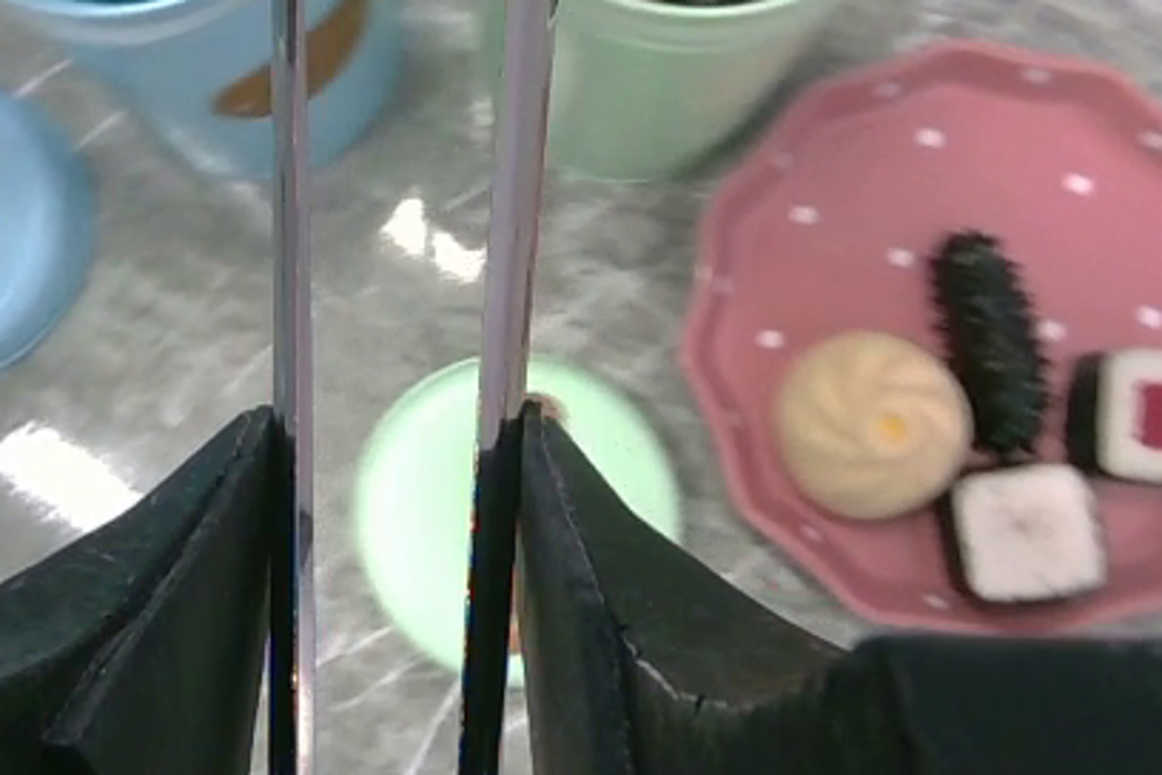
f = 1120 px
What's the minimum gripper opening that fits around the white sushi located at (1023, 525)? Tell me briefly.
About 4.4 cm.

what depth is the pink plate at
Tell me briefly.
Maybe 37.4 cm.

